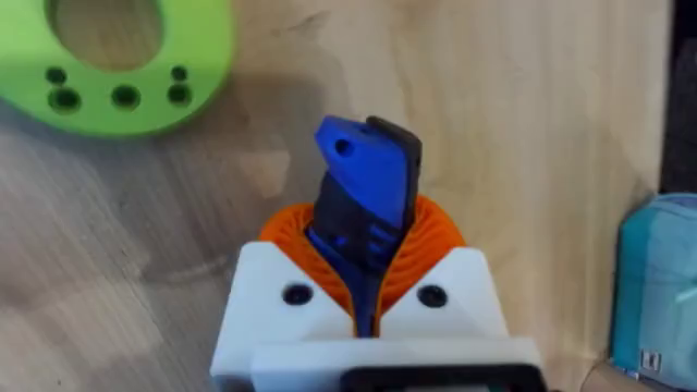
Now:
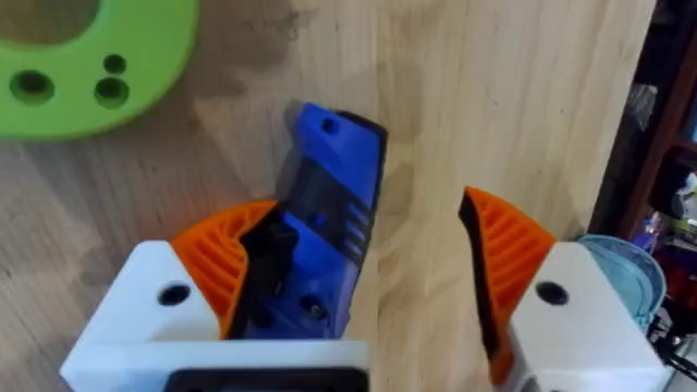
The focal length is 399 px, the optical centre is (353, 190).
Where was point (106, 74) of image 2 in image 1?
[174, 82]
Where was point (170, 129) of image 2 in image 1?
[227, 125]
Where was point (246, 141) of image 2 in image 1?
[289, 129]
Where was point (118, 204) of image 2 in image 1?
[195, 190]
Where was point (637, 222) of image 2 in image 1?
out of view
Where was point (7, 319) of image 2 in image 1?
[125, 290]
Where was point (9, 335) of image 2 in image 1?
[128, 304]
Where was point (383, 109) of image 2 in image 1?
[405, 88]
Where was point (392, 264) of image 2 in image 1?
hidden
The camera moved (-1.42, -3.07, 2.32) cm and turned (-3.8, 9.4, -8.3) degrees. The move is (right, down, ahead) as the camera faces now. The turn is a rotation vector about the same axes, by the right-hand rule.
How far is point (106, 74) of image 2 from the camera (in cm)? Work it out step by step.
In image 1: (174, 82)
Lens distortion: small
Without the rotation = (174, 82) rotated by (3.8, -9.4, 8.3) degrees = (105, 9)
Disparity in y = 9 - 74 = -65 px
Pixels from centre = 9 - 190 = -181 px
Depth = (focal length × move down - pixels from centre × move ahead) / disparity = (399 × (-3.07) - (-181) × 2.32) / (-65) = (-1224.93 - (-419.92)) / (-65) = -805.01 / (-65) = 12.4 cm
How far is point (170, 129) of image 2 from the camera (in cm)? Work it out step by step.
In image 1: (227, 125)
Lens distortion: small
Without the rotation = (227, 125) rotated by (3.8, -9.4, 8.3) degrees = (162, 68)
Disparity in y = 68 - 129 = -61 px
Pixels from centre = 68 - 190 = -122 px
Depth = (focal length × move down - pixels from centre × move ahead) / disparity = (399 × (-3.07) - (-122) × 2.32) / (-61) = (-1224.93 - (-283.04)) / (-61) = -941.89 / (-61) = 15.4 cm
